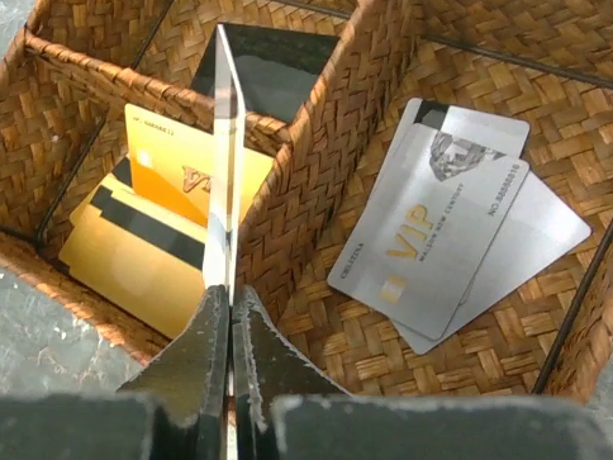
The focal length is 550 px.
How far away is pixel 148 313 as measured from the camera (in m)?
0.265

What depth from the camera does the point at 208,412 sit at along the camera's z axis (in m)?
0.067

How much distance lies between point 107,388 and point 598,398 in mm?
214

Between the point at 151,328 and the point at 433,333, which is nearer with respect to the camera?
the point at 433,333

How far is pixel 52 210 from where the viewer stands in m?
0.295

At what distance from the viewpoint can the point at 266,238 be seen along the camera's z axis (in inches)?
8.08

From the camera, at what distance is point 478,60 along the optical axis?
26.4 centimetres

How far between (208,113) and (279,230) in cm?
5.4

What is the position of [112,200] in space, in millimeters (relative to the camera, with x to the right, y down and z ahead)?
(-106, -16, 289)

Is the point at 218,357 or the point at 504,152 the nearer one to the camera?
the point at 218,357

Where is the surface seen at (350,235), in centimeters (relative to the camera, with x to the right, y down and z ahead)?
(1.9, 0.2, 25.4)

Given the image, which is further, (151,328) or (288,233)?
(151,328)

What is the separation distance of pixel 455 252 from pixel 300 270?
0.217 feet

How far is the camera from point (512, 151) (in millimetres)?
248

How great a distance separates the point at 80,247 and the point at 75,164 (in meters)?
0.051

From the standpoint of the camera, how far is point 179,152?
0.827 ft

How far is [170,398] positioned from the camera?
73 millimetres
